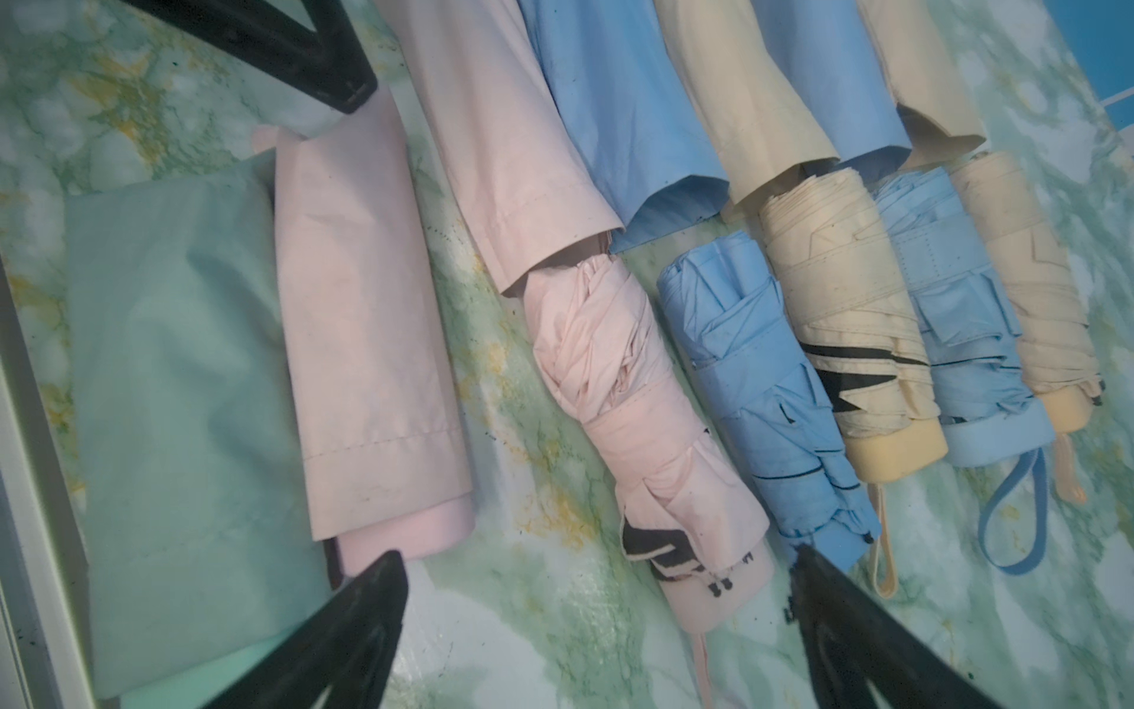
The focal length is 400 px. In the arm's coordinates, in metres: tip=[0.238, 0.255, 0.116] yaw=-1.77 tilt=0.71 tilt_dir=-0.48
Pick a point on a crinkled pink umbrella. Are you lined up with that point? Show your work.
Crinkled pink umbrella: at (644, 393)
Going straight down, the gripper lands at: (538, 505)
Gap right in the picture ≈ 0.038 m
Gap up in the picture ≈ 0.048 m
Picture right, in the arm's axes = (cos(yaw), sin(yaw)) = (cos(-1.77), sin(-1.77)) = (-0.198, -0.980)
Picture up, in the arm's axes = (-sin(yaw), cos(yaw)) = (0.980, -0.198)
Move = gap right * picture right + gap up * picture up = 0.038 * (-0.198, -0.980) + 0.048 * (0.980, -0.198) = (0.040, -0.047) m
Target = tip + move = (0.238, 0.255) + (0.040, -0.047) = (0.278, 0.208) m
Length of the move = sqrt(0.040^2 + (-0.047)^2) = 0.062 m
Lined up (within 0.02 m)? 0.062 >= 0.02, so no
